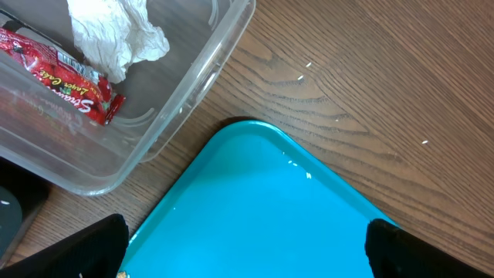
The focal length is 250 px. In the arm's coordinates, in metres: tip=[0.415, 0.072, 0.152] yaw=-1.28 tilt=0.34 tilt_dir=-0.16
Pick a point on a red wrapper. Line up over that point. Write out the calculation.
Red wrapper: pixel (71, 78)
Going straight down, the gripper lands at: (222, 151)
Offset right in the image ≈ -0.117 m
Offset up in the image ≈ 0.065 m
Image right, in the arm's axes = (cos(yaw), sin(yaw)) = (cos(-1.28), sin(-1.28)) = (0.287, -0.958)
Image up, in the arm's axes = (-sin(yaw), cos(yaw)) = (0.958, 0.287)
Move = offset right · image right + offset up · image up = -0.117 · (0.287, -0.958) + 0.065 · (0.958, 0.287) = (0.029, 0.131) m
New position = tip + move = (0.415, 0.072) + (0.029, 0.131) = (0.444, 0.203) m
Distance to move = √(0.029² + 0.131²) = 0.134 m
Already lined up (within 0.02 m)? 0.134 ≥ 0.02, so no
